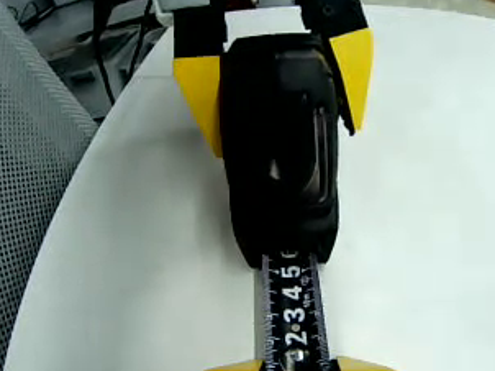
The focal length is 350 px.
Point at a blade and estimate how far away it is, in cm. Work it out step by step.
Position in the image: (292, 312)
Endpoints: (263, 327), (324, 324)
Size in pixels = √((324 - 263)² + (327 - 324)²) = 61 px
Physical size ≈ 2.3 cm
Distance from the camera = focal length × physical size / size in pixels = 350 × 2.3 / 61 = 13.2 cm
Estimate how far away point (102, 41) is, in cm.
119.6
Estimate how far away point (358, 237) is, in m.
0.17
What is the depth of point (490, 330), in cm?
12.7
